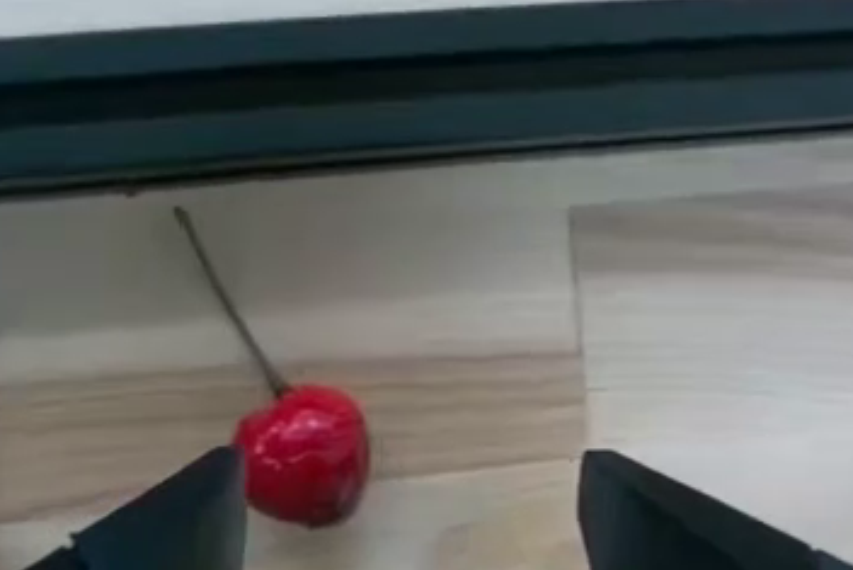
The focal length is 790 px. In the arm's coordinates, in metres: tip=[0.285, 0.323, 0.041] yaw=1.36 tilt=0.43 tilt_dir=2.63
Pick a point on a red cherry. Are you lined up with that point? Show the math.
Red cherry: at (301, 457)
Spot straight below the gripper: (382, 465)
Error right in the image ≈ -0.015 m
Error up in the image ≈ 0.003 m
Image right, in the arm's axes = (cos(yaw), sin(yaw)) = (cos(1.36), sin(1.36)) = (0.209, 0.978)
Image up, in the arm's axes = (-sin(yaw), cos(yaw)) = (-0.978, 0.209)
Move = error right · image right + error up · image up = -0.015 · (0.209, 0.978) + 0.003 · (-0.978, 0.209) = (-0.006, -0.014) m
Target = tip + move = (0.285, 0.323) + (-0.006, -0.014) = (0.279, 0.309) m
Distance to move = √((-0.006)² + (-0.014)²) = 0.015 m
Lined up (within 0.02 m)? 0.015 < 0.02, so yes
